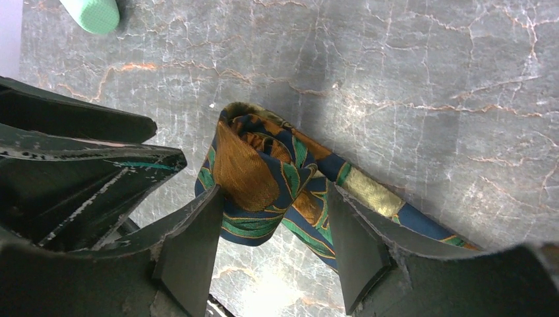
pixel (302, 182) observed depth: 5.9in
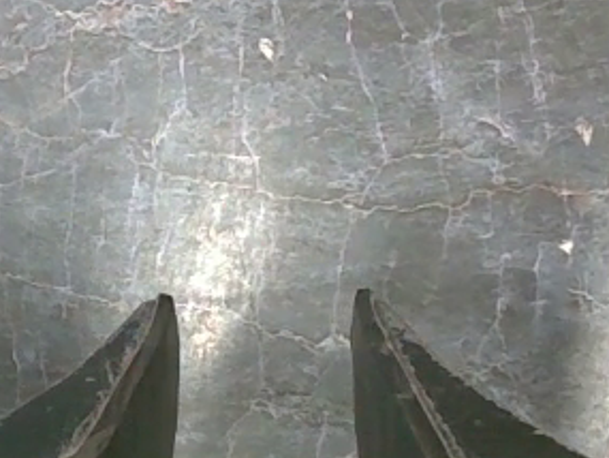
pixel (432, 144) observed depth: 8.0in
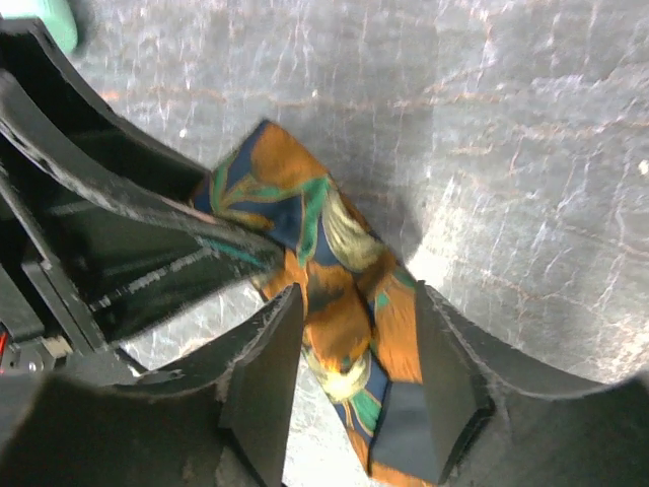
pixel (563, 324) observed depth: 7.1in
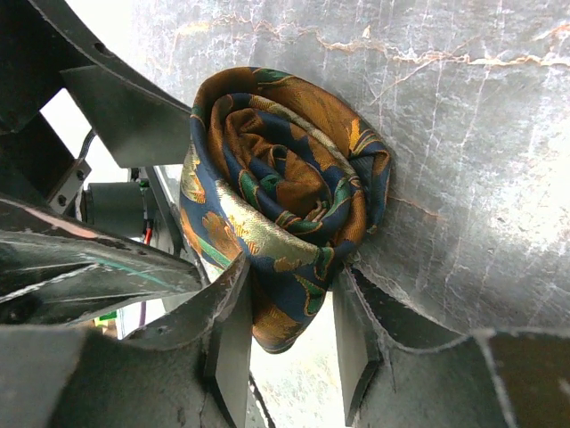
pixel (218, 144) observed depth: 5.2in
